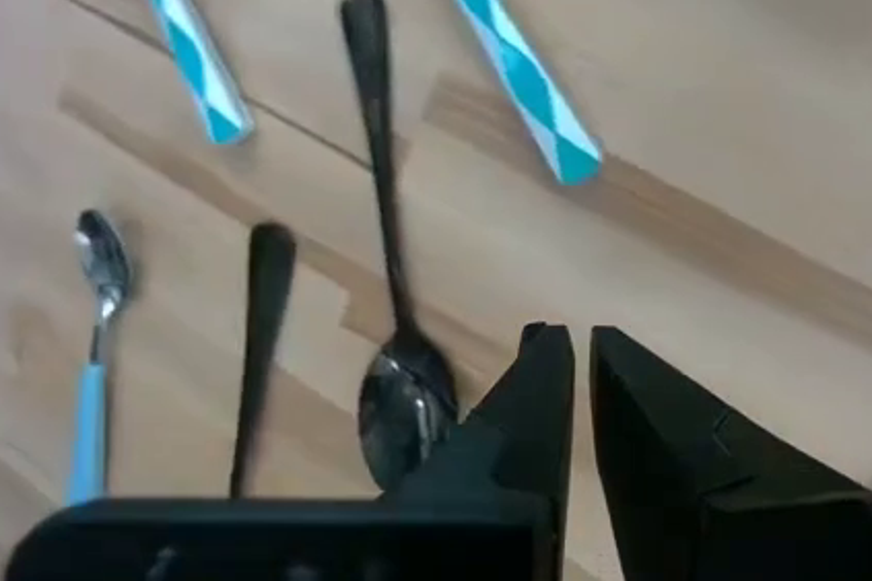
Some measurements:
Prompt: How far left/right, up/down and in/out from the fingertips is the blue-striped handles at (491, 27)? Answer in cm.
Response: Looks like 2.2 centimetres left, 4.7 centimetres up and 11.5 centimetres forward.

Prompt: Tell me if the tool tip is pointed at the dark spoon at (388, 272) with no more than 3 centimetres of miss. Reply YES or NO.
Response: NO

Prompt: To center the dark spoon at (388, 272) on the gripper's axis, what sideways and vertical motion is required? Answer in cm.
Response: Aligning the claw with the dark spoon at (388, 272) in gripper coordinates takes 6.0 centimetres left and 3.5 centimetres down.

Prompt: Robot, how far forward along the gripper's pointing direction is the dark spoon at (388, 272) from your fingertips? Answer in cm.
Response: Approximately 12.2 centimetres.

